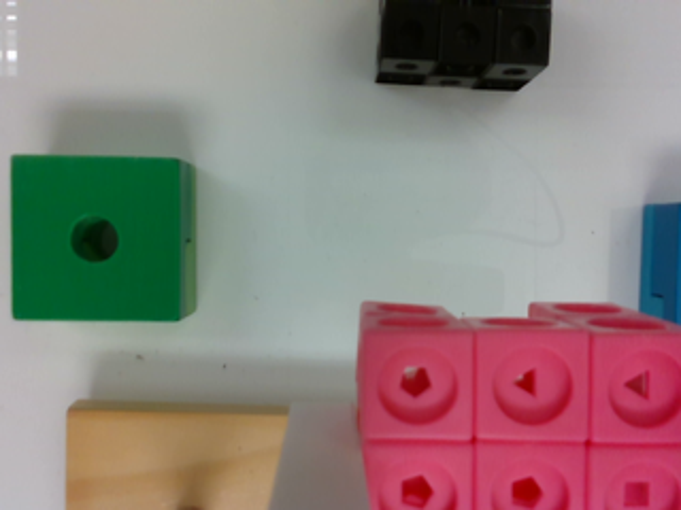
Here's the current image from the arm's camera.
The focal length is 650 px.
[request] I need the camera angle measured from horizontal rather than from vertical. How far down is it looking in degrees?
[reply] 89 degrees
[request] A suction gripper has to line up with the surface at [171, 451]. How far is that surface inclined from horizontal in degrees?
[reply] 2 degrees
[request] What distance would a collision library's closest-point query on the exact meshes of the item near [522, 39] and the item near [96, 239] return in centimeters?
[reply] 11 cm
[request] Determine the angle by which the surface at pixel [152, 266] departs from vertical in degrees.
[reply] 89 degrees
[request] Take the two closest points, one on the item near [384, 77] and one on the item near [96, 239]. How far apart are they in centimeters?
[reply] 8 cm
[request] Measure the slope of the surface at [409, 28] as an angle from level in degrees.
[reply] 5 degrees
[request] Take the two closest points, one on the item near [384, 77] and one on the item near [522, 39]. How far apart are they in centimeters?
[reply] 2 cm
